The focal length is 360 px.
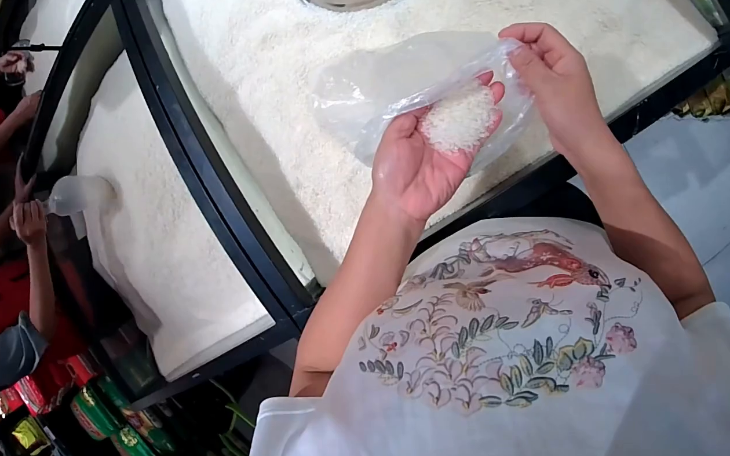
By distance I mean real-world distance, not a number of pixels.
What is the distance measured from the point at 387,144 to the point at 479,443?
0.749ft

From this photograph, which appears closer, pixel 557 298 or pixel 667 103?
pixel 557 298

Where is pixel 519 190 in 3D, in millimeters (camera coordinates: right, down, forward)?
(170, -41, 367)

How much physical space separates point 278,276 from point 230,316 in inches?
15.09

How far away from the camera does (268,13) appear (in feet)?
1.57

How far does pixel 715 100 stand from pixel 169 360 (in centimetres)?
148.0

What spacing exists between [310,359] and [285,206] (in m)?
0.28

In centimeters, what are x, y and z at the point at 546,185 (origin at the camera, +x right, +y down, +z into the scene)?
(20.4, -4.7, 36.4)

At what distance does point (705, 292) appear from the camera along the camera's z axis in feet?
0.71

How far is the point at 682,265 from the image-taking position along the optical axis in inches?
8.65

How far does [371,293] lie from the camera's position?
320mm

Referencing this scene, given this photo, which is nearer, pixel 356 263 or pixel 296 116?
pixel 356 263

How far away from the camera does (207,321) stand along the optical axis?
31.85 inches

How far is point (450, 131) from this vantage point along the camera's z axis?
0.955 ft

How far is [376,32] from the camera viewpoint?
17.62 inches

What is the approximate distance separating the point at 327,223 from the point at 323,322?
8.78 inches

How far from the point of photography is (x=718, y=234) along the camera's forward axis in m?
0.88

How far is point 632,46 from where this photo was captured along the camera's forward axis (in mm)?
356

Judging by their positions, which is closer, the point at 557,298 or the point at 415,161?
the point at 557,298

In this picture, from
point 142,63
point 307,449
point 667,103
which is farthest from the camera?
point 142,63

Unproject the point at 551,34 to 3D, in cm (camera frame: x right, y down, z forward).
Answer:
(14.5, -15.5, 22.5)

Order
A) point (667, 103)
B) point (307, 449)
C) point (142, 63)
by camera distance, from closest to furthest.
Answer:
point (307, 449)
point (667, 103)
point (142, 63)

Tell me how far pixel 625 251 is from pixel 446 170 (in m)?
0.17
